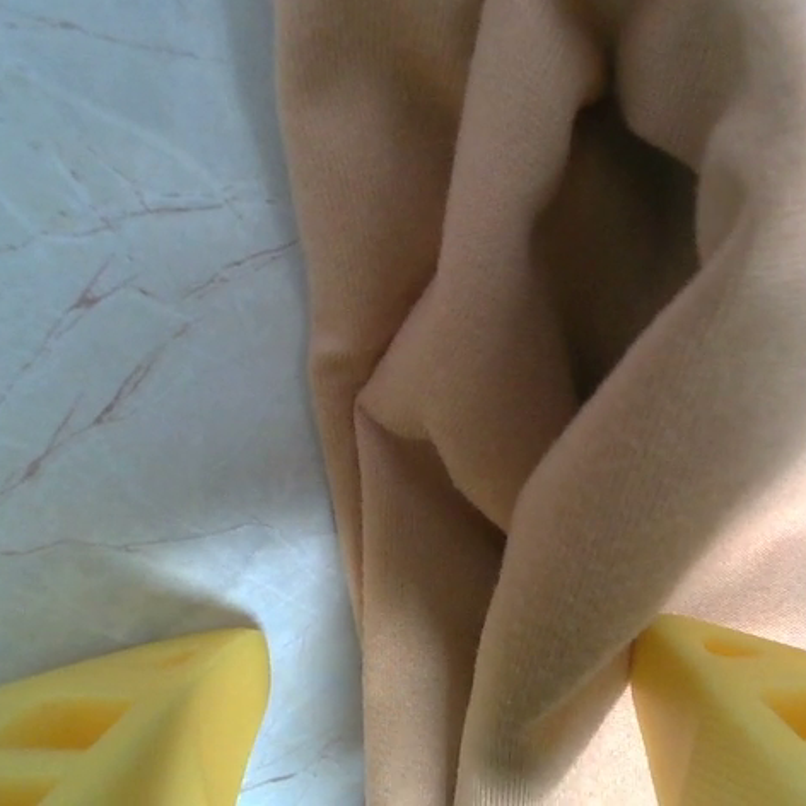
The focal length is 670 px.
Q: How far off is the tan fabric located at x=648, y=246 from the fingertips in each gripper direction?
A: 2.7 centimeters right / 5.2 centimeters up / 1.9 centimeters forward
